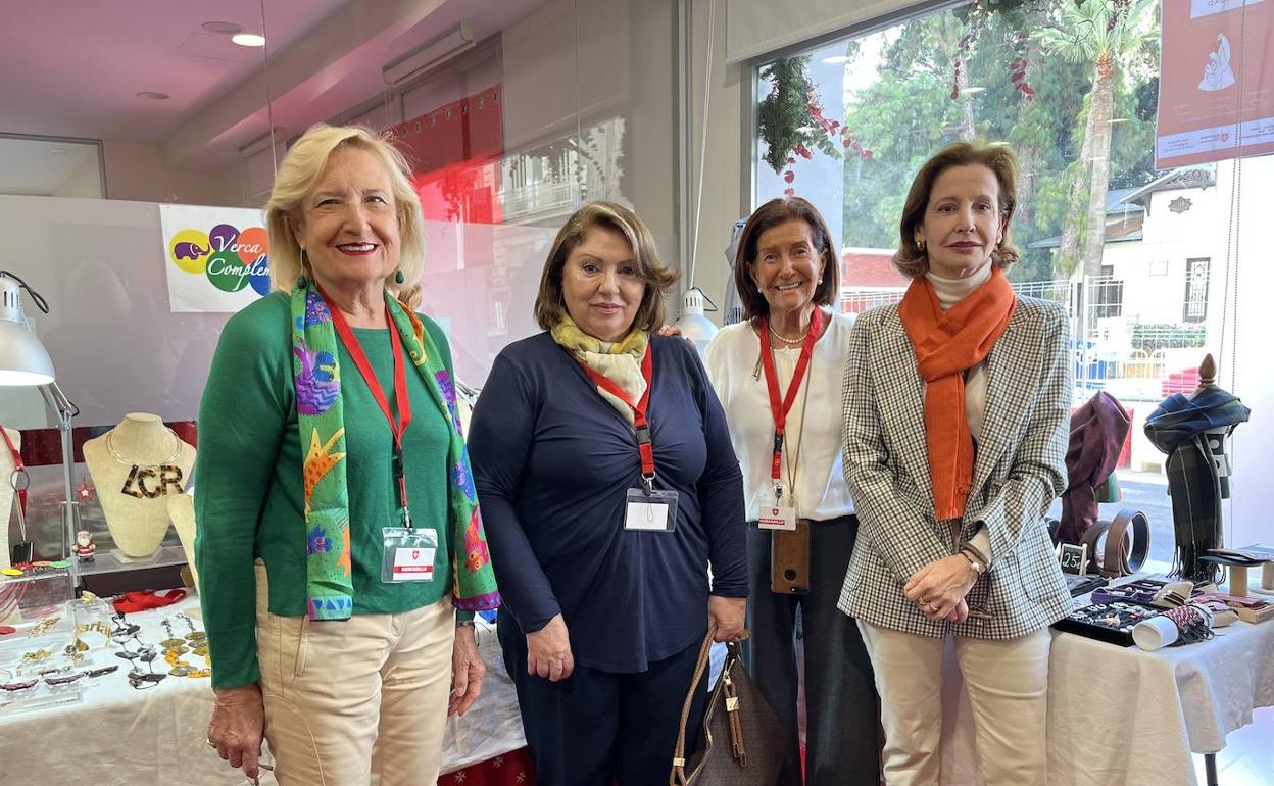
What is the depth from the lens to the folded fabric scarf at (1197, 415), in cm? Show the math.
Edges: (1145, 436), (1241, 399)
True size across the view: about 25.1 cm
Size in the image = sqrt((1241 - 1145)^2 + (436 - 399)^2) = 103 px
Focal length: about 810 px
Distance = focal length * true size / size in the image = 810 * 25.1 / 103 = 197.4 cm
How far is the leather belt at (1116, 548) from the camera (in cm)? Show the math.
Edges: (1081, 544), (1150, 544)
True size across the view: about 18.1 cm
Size in the image = 1150 - 1081 = 69 px
Distance = focal length * true size / size in the image = 810 * 18.1 / 69 = 212.5 cm
